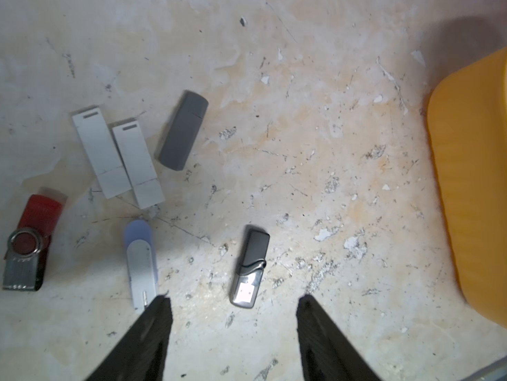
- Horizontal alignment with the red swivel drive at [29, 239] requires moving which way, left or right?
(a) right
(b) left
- b
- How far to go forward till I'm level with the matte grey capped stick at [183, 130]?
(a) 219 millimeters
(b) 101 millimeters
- b
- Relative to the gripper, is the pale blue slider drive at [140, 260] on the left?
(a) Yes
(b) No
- a
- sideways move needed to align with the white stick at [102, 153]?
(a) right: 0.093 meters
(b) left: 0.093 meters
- b
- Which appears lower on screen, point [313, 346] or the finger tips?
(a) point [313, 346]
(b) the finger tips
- a
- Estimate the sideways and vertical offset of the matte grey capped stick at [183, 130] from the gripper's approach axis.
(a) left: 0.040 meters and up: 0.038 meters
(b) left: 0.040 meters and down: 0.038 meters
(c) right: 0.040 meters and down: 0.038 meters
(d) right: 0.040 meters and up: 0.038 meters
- a
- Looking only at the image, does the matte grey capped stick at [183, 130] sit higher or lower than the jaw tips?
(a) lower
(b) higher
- b
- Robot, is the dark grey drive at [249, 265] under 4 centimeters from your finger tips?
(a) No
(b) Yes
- a
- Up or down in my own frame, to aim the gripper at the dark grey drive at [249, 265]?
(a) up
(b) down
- b
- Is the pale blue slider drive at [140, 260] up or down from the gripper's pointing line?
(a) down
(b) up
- a
